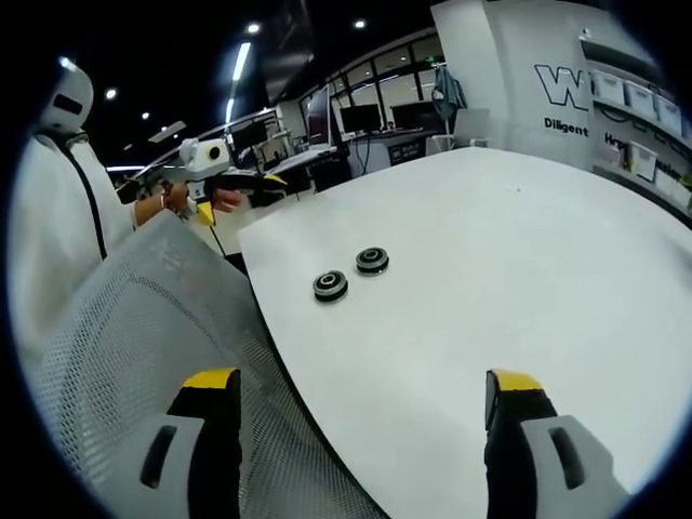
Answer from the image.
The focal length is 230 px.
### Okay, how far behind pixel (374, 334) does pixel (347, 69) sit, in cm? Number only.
322.3

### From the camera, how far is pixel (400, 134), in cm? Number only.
203.5

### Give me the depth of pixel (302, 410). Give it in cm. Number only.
19.3

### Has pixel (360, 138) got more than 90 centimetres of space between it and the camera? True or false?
True

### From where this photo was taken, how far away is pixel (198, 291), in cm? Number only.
23.6

